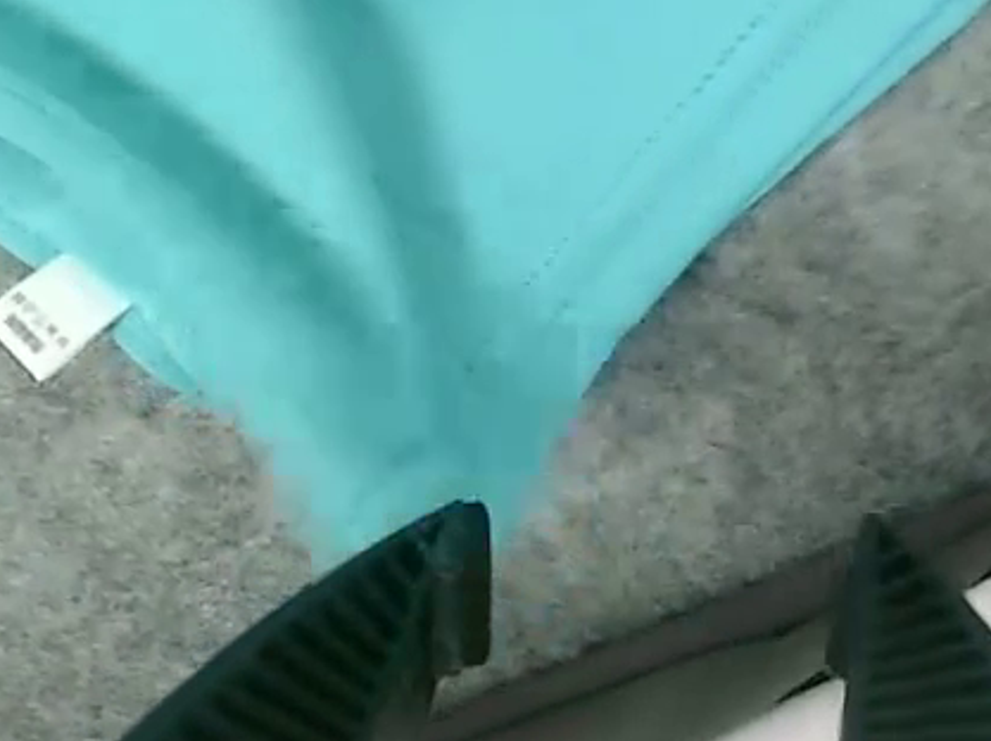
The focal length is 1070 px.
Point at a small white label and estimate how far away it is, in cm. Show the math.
Pixel: (58, 321)
Endpoints: (9, 350), (98, 275)
Size in pixels = √((98 − 9)² + (350 − 275)²) = 116 px
Physical size ≈ 2.1 cm
Distance = focal length × physical size ÷ size in pixels = 1070 × 2.1 ÷ 116 = 19.4 cm
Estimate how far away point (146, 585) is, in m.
0.204
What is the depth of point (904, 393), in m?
0.202
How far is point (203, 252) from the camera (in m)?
0.176
